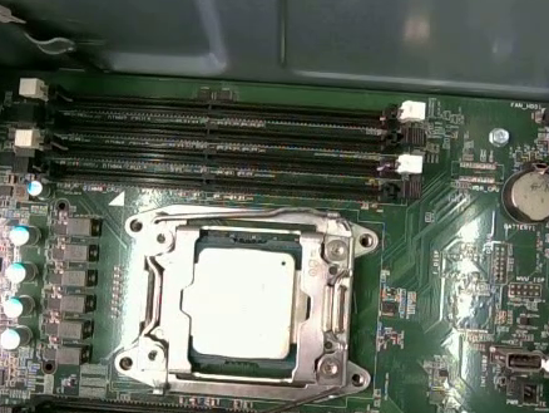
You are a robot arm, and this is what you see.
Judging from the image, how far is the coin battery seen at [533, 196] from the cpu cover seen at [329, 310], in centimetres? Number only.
9.3
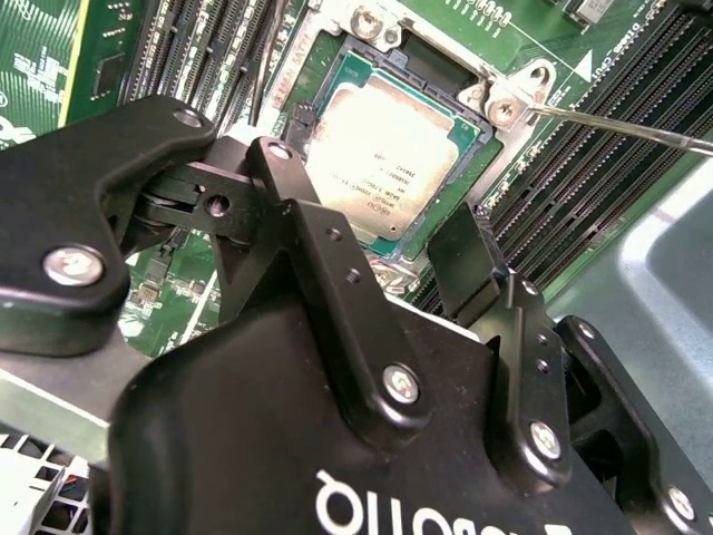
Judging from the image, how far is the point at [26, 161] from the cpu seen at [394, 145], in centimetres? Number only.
9.3
